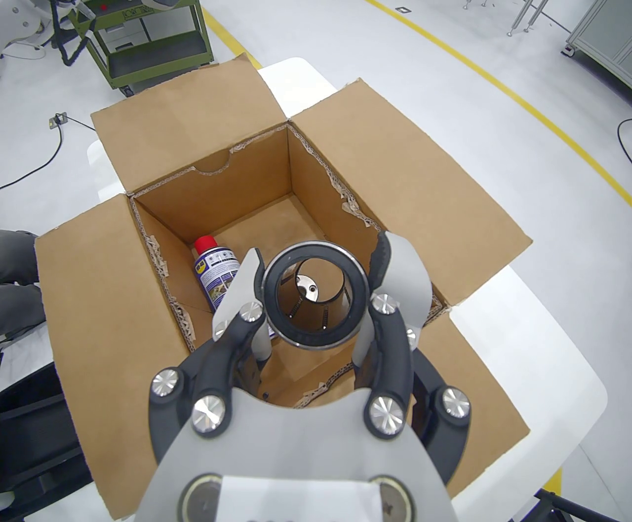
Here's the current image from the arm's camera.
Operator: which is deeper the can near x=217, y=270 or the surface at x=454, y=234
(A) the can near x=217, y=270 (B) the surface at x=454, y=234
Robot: (A)
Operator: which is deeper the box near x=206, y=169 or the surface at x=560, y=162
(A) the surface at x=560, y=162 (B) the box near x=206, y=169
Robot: (A)
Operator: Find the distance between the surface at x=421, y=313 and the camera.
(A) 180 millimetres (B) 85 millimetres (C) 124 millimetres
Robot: (B)
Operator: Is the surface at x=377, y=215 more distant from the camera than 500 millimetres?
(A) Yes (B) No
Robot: (B)
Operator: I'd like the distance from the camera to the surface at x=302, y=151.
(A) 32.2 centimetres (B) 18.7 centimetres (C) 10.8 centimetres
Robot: (A)
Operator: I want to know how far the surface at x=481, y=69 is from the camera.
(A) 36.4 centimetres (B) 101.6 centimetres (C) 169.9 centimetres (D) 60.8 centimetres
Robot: (C)
